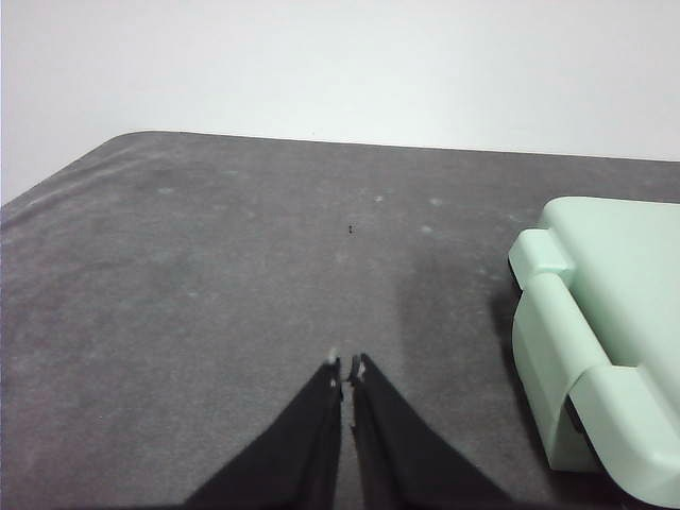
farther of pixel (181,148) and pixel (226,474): Pixel (181,148)
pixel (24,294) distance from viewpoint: 35.6cm
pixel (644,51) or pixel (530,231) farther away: Pixel (644,51)
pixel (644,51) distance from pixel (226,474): 74.6cm
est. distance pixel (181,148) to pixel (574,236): 54.4cm
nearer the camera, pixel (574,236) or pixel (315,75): Pixel (574,236)
